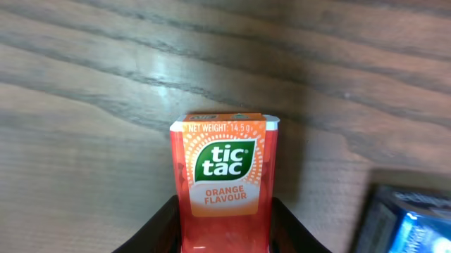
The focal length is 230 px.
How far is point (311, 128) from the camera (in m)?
0.10
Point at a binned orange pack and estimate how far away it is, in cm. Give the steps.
Position in the image: (223, 143)
Endpoints: (176, 183), (273, 183)
Span in pixels = 273 - 176 = 97 px
True span: about 3.4 cm
Depth = focal length * true span / span in pixels = 230 * 3.4 / 97 = 8.1 cm
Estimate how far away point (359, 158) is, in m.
0.10
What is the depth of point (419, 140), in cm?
10.3
